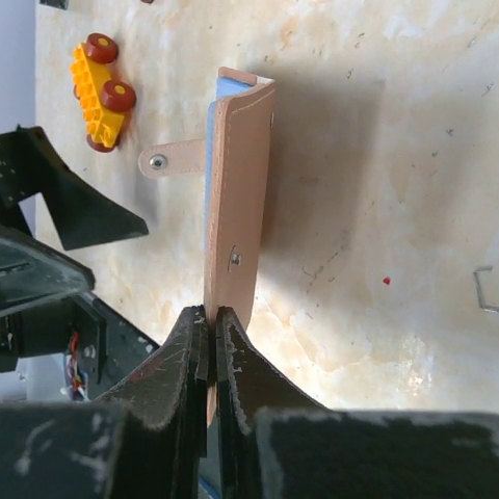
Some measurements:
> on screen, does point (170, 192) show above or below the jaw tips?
Above
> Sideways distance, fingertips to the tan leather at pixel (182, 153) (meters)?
Left: 0.021 m
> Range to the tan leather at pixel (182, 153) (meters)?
About 0.277 m
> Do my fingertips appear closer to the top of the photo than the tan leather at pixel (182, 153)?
No
